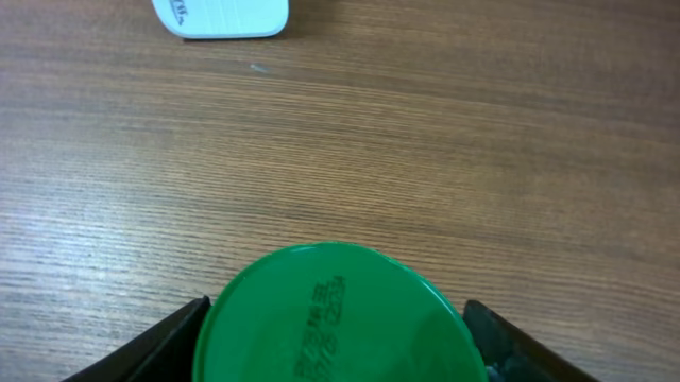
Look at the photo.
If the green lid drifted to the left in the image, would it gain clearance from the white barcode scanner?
No
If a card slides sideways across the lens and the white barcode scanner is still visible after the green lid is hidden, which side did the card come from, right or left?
Right
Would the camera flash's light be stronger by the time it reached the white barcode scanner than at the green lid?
No
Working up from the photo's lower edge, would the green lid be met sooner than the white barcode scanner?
Yes
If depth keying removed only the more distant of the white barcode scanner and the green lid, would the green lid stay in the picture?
Yes
